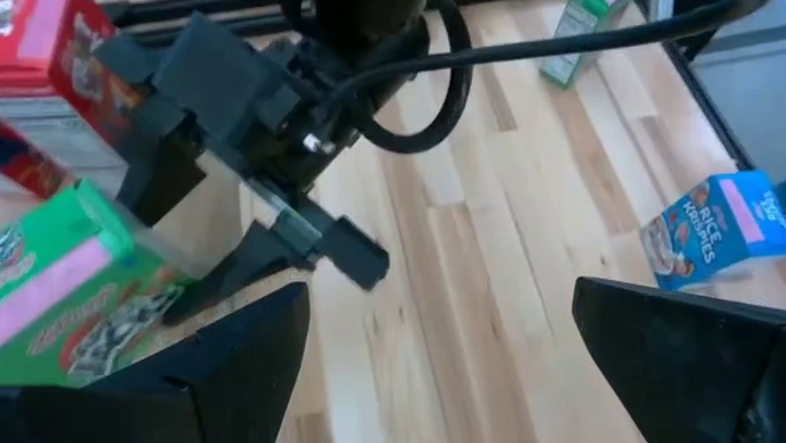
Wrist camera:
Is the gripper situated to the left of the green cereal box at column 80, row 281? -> Nope.
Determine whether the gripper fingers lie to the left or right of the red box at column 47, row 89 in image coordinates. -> Right.
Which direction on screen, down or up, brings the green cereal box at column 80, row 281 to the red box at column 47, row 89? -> Up.
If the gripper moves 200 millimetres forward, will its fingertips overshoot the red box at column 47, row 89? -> Yep.
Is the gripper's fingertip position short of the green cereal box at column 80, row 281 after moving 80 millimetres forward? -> Nope.
